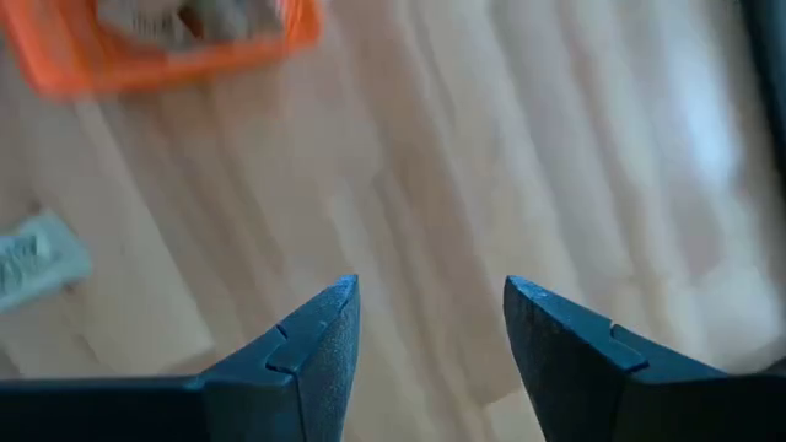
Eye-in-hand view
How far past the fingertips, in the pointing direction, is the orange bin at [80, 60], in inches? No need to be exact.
4 in
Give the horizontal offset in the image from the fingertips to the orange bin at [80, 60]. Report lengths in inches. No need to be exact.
left 6 in
